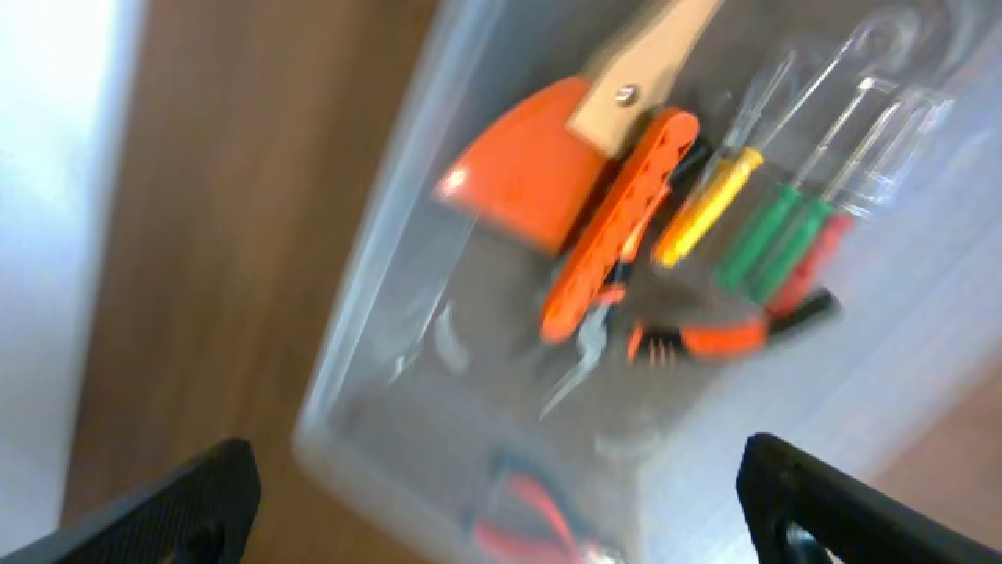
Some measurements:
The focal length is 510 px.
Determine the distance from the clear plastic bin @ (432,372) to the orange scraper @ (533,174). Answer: About 6.4 inches.
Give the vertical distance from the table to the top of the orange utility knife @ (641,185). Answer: About 1.5 inches.
